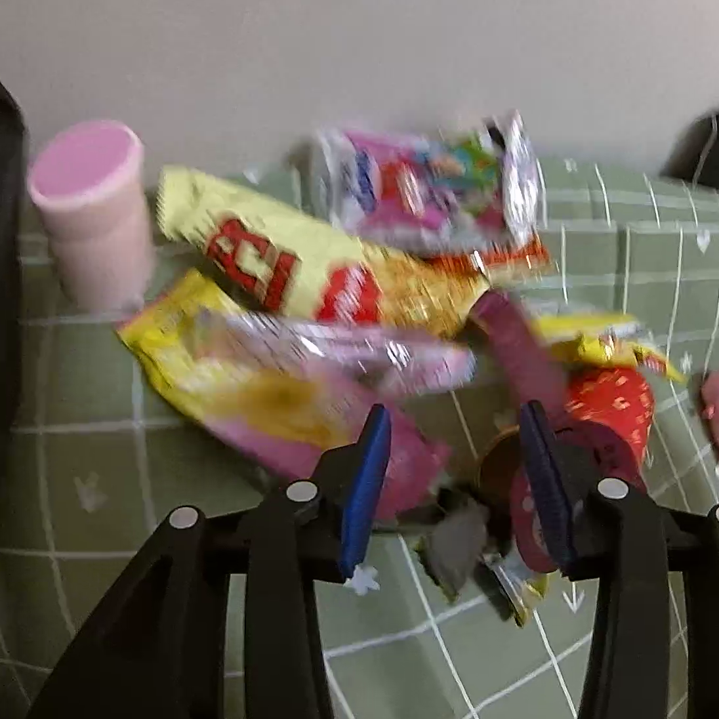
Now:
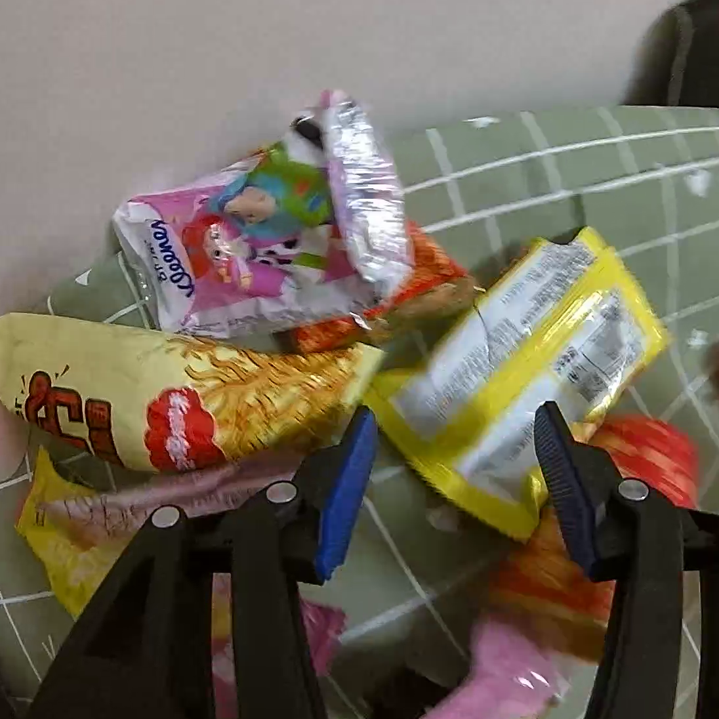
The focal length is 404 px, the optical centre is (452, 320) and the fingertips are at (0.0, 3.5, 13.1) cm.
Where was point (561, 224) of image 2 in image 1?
[609, 250]
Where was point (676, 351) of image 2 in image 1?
[670, 365]
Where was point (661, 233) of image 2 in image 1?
[674, 273]
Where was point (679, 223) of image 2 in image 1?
[687, 270]
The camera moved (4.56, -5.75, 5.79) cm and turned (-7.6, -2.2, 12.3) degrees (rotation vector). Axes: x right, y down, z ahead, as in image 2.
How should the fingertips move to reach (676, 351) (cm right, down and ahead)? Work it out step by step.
In image 1: (670, 365)
Lens distortion: large, but it mostly cancels out here
With the camera's turn undone = (670, 365) rotated by (7.6, 2.2, -12.3) degrees = (690, 262)
Shift in y = 262 − 351 = -89 px
Pixels from centre = 262 − 320 = -58 px
Depth = (focal length × move down − pixels from centre × move ahead) / shift = (404 × (-5.75) − (-58) × 5.79) / (-89) = (-2323 − (-335.82)) / (-89) = -1987.18 / (-89) = 22.3 cm
Right of the camera ≈ 14.0 cm
Down from the camera ≈ 2.0 cm
Offset = (right, down, depth) − fingertips = (14.0, 2.0, 22.3) − (0.0, 3.5, 13.1) = (14.0, -1.5, 9.2) cm
Between the fingers? no
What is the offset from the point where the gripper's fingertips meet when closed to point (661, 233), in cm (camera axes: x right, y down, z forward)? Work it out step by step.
In image 1: (674, 273)
Lens distortion: too large to triangulate
Depth ≈ 18.6 cm
Right of the camera ≈ 10.9 cm
Down from the camera ≈ -4.5 cm
Offset = (right, down, depth) − fingertips = (10.9, -4.5, 18.6) − (0.0, 3.5, 13.1) = (10.9, -8.0, 5.5) cm
Between the fingers? no
